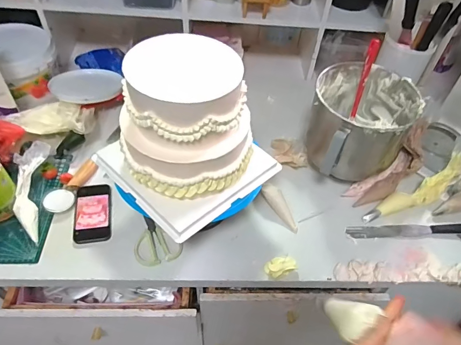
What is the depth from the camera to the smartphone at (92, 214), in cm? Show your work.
Opposite edges: (92, 185), (91, 242)
Physical size parallel to the image plane ≈ 12.5 cm
Size in pixels = sqrt((92 - 91)^2 + (242 - 185)^2) = 57 px
Focal length ≈ 360 px
Distance = focal length * physical size / size in pixels = 360 * 12.5 / 57 = 78.9 cm
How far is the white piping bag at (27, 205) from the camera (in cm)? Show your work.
Opposite edges: (45, 142), (32, 240)
Physical size parallel to the image plane ≈ 21.1 cm
Size in pixels = sqrt((45 - 32)^2 + (240 - 142)^2) = 99 px
Distance = focal length * physical size / size in pixels = 360 * 21.1 / 99 = 76.7 cm
